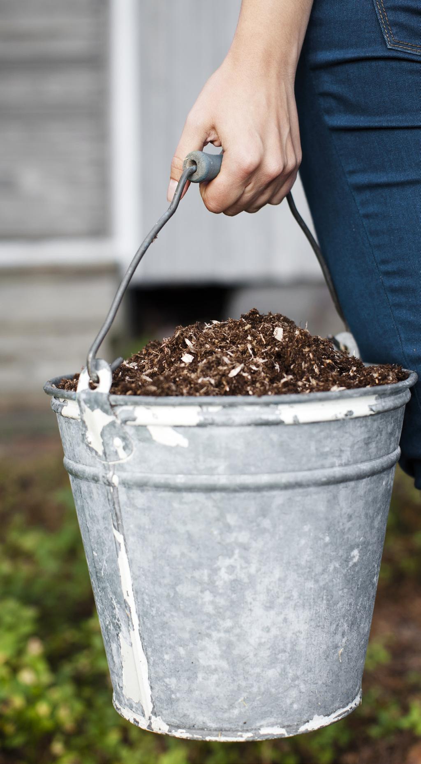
If I'm looking through this camera, how far away is the galvanized metal bucket? Use m.
Answer: 0.815
If I'm looking through this camera, how far away is the bucket handle attachment lug at <102, 416>? Use m.
Answer: 0.804
If I'm looking through this camera, how far away is the spot at pixel <241, 472>? Use m.
Answer: 0.801
If I'm looking through this camera, how far away is the spot at pixel <250, 192>? Use m.
Answer: 0.872
If I'm looking through this camera, how far away is the spot at pixel <264, 506>? Use m.
Answer: 0.812
If I'm looking through this camera, how far away is the spot at pixel <227, 633>? Use m.
Answer: 0.832
Work out how far the galvanized metal bucket at <232, 550> is from the bucket handle attachment lug at <102, 416>. Use m.
Answer: 0.139
